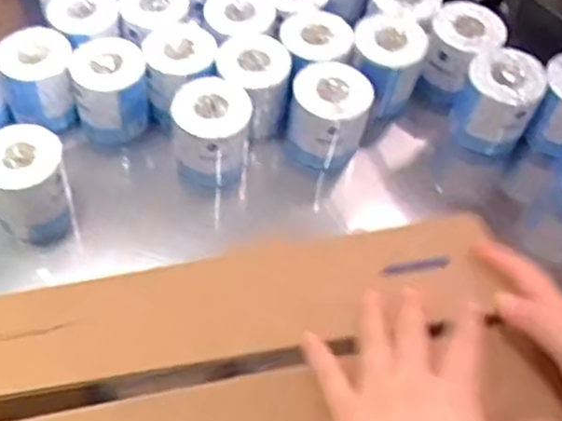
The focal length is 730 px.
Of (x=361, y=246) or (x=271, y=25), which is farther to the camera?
(x=271, y=25)

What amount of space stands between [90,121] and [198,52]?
0.18 m

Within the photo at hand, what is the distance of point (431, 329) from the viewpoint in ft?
1.56

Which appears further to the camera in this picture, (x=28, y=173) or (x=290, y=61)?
(x=290, y=61)

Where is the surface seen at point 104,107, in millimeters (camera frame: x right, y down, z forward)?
(-240, -141, 981)

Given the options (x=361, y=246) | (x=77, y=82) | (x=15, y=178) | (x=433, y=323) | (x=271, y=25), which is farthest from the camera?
(x=271, y=25)

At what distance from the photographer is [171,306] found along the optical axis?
1.655 ft

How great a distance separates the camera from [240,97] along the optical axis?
96.9 centimetres

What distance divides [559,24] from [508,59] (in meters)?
0.15

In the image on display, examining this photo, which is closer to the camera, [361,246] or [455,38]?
[361,246]

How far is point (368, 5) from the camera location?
1.14 m

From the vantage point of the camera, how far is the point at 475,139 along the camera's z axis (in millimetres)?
1114

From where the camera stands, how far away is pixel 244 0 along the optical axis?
1093 millimetres

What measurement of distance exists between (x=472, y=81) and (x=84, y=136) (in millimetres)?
569

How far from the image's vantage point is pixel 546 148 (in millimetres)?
1148

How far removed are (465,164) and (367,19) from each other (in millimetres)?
286

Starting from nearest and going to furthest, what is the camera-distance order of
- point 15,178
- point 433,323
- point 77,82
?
point 433,323 < point 15,178 < point 77,82

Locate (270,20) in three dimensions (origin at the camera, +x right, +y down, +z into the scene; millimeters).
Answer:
(-16, -283, 1092)

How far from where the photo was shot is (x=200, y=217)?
1150mm

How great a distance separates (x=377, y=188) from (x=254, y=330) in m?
0.77

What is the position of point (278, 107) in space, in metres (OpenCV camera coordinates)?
(-0.005, -0.144, 1.033)

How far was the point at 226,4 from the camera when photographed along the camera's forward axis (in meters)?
1.09
